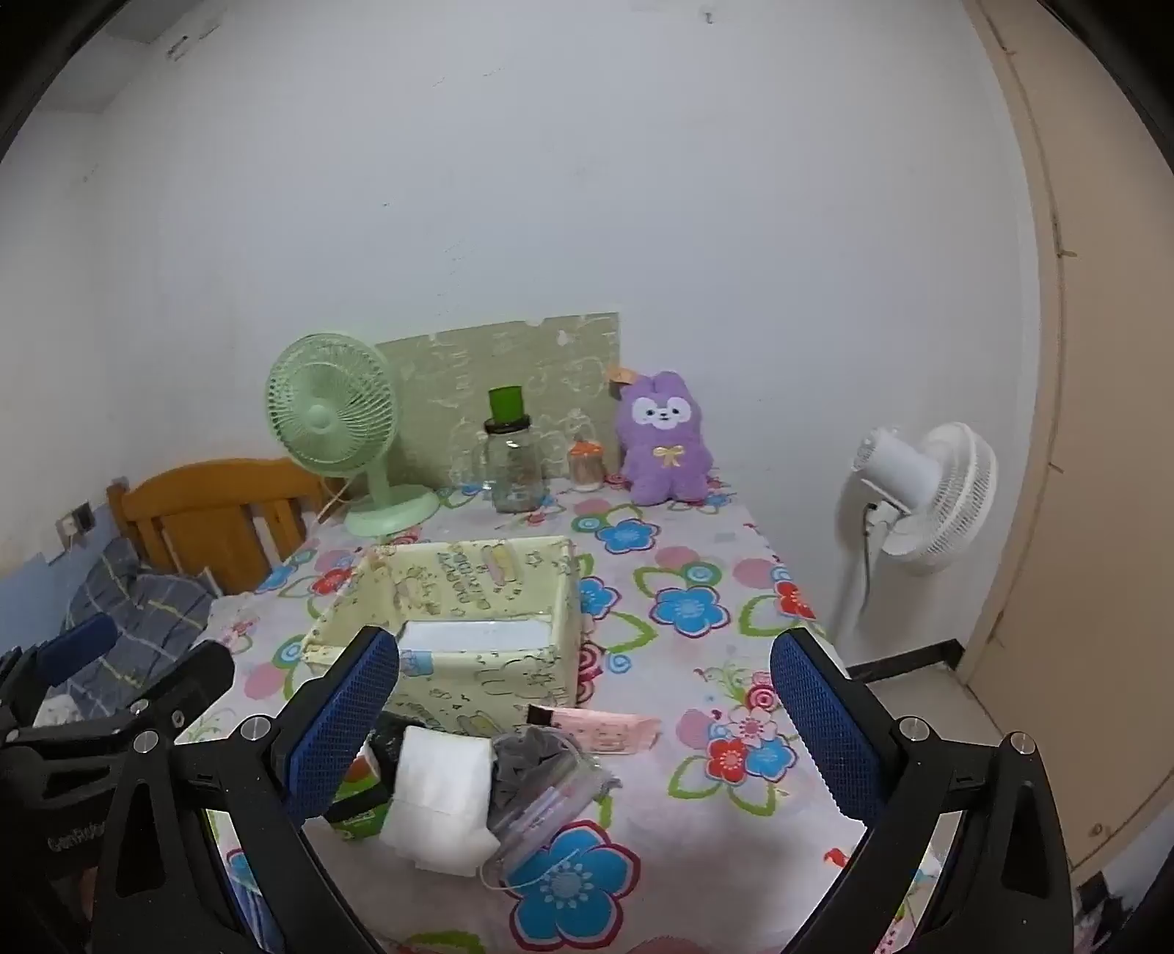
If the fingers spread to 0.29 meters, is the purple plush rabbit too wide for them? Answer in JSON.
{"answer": false}
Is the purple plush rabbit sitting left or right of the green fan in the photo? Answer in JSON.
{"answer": "right"}
